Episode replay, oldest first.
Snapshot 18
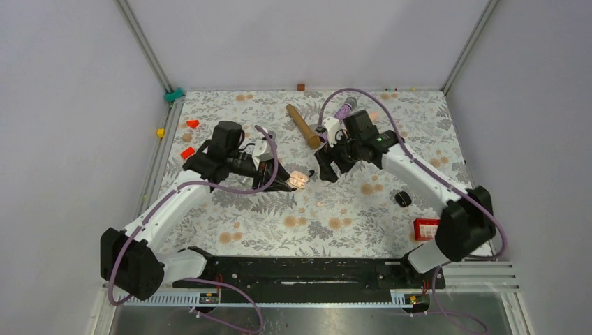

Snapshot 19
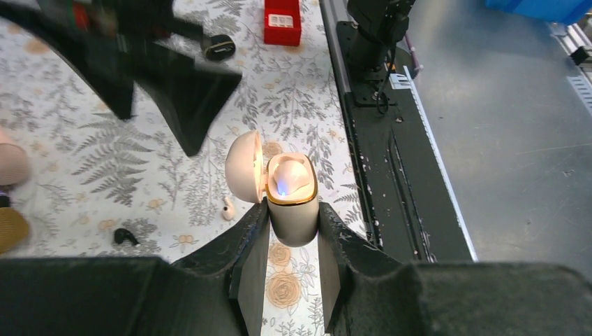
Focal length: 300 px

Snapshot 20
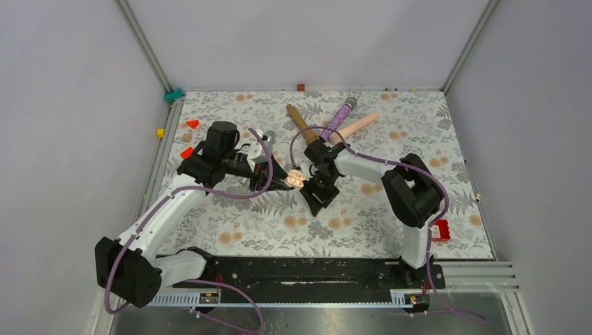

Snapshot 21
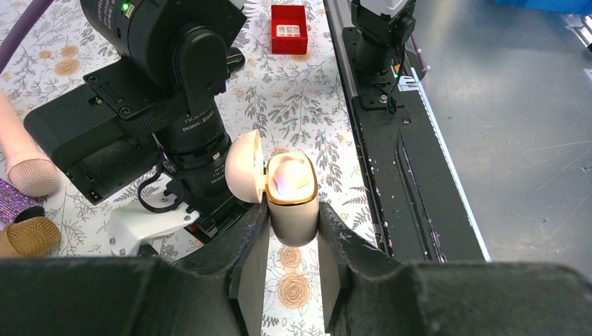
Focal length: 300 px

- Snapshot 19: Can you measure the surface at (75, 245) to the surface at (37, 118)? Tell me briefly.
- Close to 201 mm.
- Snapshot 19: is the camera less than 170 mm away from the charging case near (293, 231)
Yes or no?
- yes
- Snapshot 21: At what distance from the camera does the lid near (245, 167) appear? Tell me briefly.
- 120 mm, roughly.
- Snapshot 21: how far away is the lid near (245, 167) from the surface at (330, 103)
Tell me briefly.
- About 406 mm, straight-line.
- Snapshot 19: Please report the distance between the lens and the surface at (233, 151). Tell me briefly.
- 126 mm from the camera.
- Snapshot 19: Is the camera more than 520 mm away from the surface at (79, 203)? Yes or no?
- no
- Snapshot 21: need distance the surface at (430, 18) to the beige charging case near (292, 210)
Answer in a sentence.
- I get 655 mm.
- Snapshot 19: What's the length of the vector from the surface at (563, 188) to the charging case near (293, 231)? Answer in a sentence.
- I'd say 537 mm.
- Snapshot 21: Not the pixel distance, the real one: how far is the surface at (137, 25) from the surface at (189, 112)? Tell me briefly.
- About 60 mm apart.
